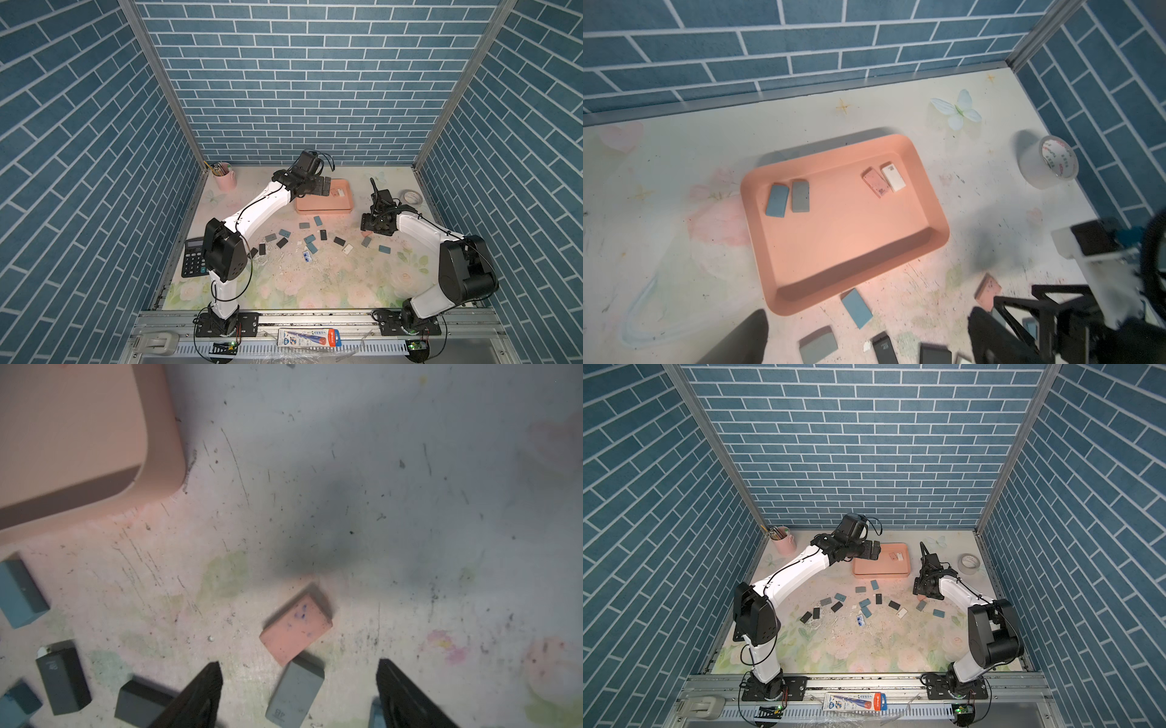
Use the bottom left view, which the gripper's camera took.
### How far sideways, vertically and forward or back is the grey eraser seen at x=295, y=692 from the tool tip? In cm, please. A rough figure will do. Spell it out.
zero centimetres right, then six centimetres down, then two centimetres forward

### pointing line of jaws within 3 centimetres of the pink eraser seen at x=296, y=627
yes

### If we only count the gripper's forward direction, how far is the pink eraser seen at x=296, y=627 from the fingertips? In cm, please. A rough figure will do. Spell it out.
four centimetres

